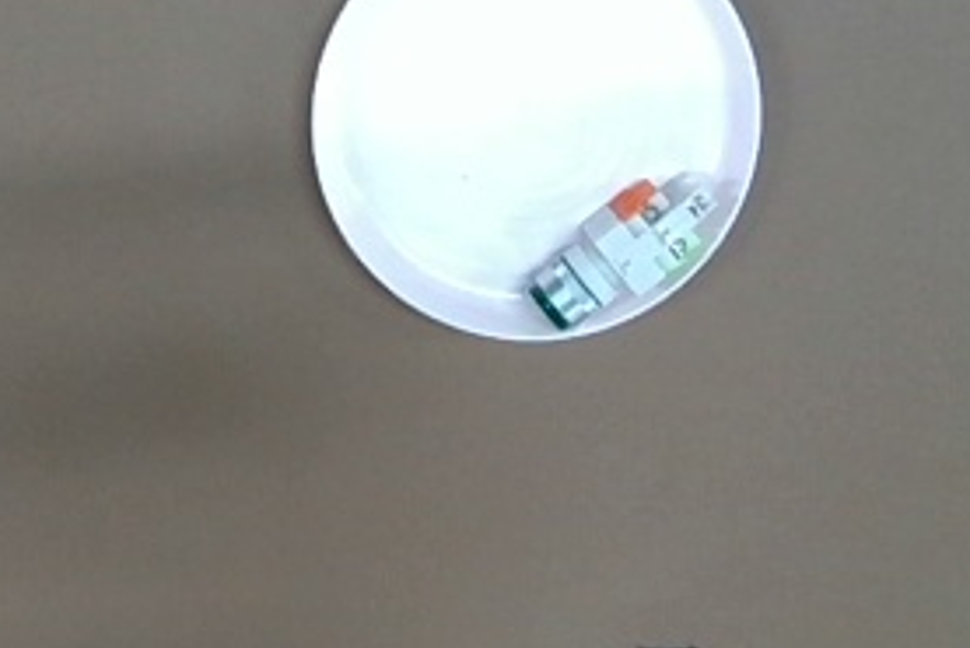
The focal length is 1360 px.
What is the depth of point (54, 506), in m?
0.615
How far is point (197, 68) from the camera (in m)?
0.578
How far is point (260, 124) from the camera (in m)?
0.581
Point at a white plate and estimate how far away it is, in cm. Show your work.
Pixel: (541, 54)
Edge pixels: (313, 117), (758, 117)
Size in pixels = 758 - 313 = 445 px
True size ≈ 18.4 cm
Distance = focal length × true size / size in pixels = 1360 × 18.4 / 445 = 56.2 cm
